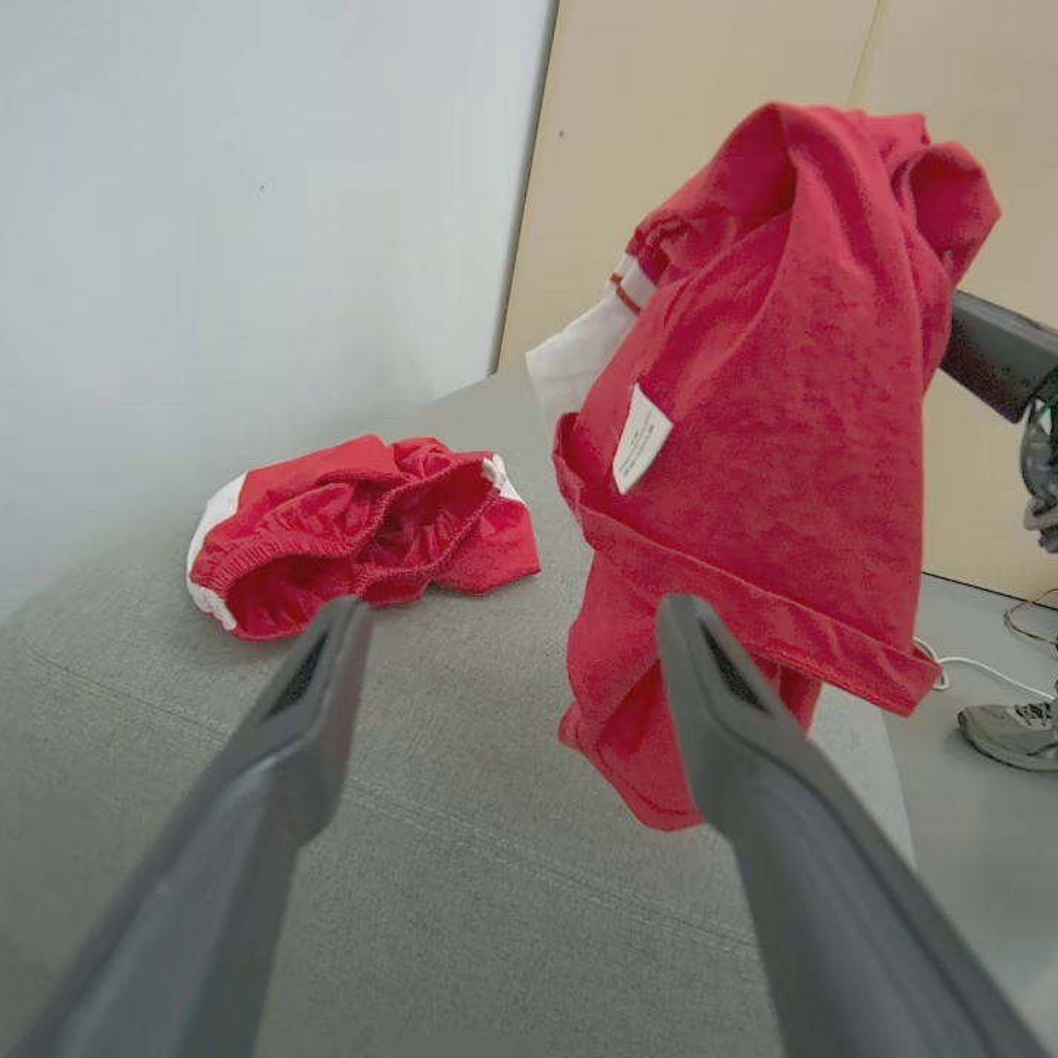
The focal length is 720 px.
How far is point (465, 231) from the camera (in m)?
1.308
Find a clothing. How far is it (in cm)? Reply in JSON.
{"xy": [789, 324], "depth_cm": 18.5}
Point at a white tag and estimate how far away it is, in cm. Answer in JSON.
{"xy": [639, 438], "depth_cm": 20.4}
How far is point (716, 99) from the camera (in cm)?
125.3
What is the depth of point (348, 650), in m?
0.095
